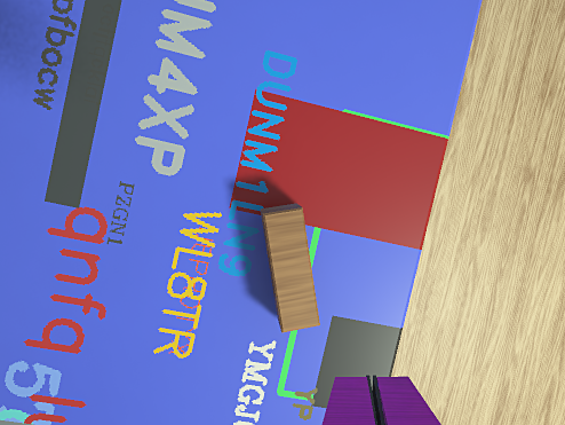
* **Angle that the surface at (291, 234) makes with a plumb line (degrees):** 90°
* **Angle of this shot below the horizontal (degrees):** 83°
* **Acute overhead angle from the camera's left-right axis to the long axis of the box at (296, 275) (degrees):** 81°
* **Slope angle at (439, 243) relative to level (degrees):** 0°
